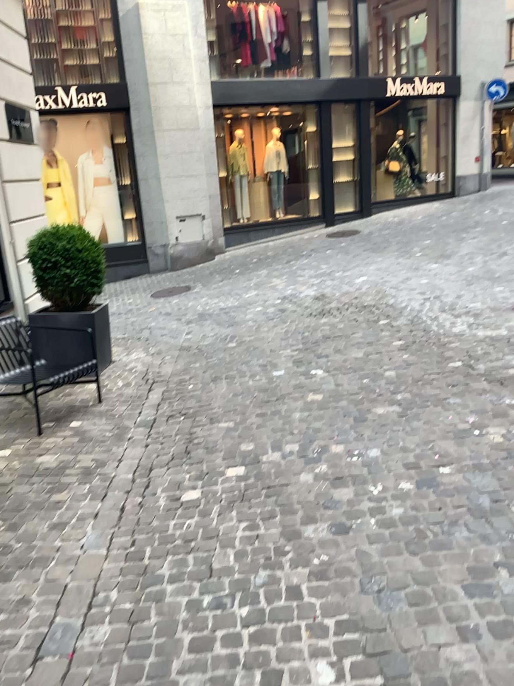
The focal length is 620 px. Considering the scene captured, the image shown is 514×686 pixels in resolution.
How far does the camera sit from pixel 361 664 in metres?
1.97

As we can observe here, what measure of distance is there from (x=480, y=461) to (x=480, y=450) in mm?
147

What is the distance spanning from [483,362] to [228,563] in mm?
2886

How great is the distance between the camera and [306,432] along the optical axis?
12.8 feet

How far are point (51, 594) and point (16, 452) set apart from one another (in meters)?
1.68

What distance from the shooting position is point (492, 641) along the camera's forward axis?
199cm

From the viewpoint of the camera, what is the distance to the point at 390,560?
2.49 meters

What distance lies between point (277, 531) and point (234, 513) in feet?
0.95

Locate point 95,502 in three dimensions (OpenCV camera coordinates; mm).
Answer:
(-870, 855, 3325)

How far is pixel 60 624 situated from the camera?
2.37 meters

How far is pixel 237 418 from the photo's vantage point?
14.1 ft

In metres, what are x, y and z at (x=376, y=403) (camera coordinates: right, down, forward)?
(0.81, 0.41, 4.23)

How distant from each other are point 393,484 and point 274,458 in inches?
29.7

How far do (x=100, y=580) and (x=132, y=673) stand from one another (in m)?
0.61

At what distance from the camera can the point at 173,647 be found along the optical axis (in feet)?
7.10

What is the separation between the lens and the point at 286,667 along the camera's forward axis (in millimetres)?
2004

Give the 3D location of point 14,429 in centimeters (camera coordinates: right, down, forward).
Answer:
(-176, 63, 447)

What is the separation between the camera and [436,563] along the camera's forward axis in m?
2.43
